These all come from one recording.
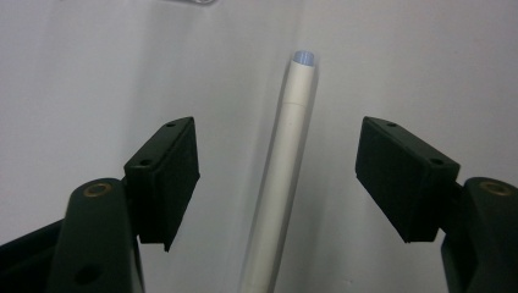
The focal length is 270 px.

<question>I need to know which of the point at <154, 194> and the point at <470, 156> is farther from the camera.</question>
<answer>point at <470, 156></answer>
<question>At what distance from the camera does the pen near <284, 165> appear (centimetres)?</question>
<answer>13.6</answer>
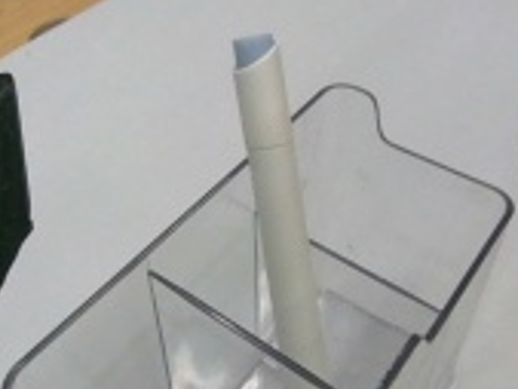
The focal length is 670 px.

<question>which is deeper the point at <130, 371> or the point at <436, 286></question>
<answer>point at <436, 286></answer>
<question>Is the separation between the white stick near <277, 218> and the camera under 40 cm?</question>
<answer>Yes</answer>
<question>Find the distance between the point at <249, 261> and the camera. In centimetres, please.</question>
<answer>19.9</answer>
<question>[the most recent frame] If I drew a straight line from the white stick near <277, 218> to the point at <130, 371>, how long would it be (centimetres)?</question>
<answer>5.4</answer>
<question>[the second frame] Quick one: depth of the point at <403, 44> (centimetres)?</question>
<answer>39.8</answer>
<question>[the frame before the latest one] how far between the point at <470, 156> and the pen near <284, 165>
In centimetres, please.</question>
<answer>9.7</answer>
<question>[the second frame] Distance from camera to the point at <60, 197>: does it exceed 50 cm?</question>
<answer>No</answer>
